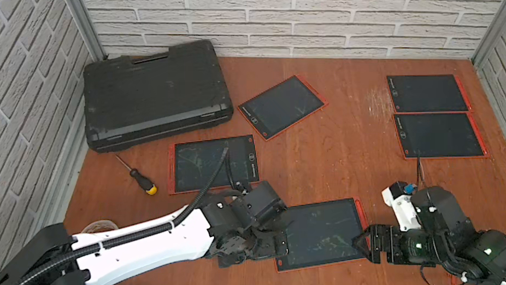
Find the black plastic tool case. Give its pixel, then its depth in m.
(176, 92), 1.057 m
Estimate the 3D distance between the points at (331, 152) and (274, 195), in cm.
41.5
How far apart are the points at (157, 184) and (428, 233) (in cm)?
61.7
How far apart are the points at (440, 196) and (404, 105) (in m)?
0.525
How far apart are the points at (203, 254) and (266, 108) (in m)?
0.586
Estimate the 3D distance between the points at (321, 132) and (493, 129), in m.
0.465
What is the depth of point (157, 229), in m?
0.517
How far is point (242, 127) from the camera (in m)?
1.070
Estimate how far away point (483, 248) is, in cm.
57.3
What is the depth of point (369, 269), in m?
0.845
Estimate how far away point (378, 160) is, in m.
1.016
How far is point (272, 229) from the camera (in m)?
0.741
